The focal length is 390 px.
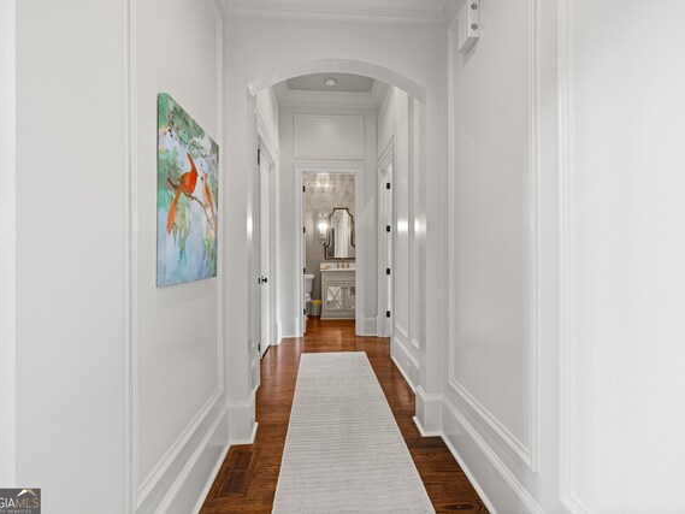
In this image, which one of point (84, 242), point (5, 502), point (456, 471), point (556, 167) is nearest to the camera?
point (5, 502)

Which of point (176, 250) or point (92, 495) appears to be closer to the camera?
point (92, 495)

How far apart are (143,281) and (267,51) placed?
1.79 meters

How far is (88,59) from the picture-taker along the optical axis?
1088mm

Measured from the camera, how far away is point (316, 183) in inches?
286

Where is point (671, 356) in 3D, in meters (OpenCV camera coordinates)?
(0.77, 0.23, 0.91)

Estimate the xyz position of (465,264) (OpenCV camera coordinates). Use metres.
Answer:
(0.68, 0.04, 2.17)

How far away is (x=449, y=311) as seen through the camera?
2.40 m

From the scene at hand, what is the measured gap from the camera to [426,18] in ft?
8.26

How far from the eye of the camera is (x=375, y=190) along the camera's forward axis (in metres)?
5.29

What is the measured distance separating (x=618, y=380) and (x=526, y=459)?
607mm

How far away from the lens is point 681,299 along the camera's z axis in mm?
887

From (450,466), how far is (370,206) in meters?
3.62

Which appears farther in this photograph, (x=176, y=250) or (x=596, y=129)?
(x=176, y=250)

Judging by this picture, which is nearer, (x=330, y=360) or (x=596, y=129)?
(x=596, y=129)

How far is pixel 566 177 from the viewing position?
1.28 metres

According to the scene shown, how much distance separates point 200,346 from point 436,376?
4.78ft

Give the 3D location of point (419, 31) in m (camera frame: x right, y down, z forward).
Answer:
(0.50, -1.45, 2.54)

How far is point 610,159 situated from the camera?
109 cm

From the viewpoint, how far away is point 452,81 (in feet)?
7.80

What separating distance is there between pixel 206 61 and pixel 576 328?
2.11 meters

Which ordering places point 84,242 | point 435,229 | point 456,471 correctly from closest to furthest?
point 84,242, point 456,471, point 435,229

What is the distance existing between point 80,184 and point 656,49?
150 cm
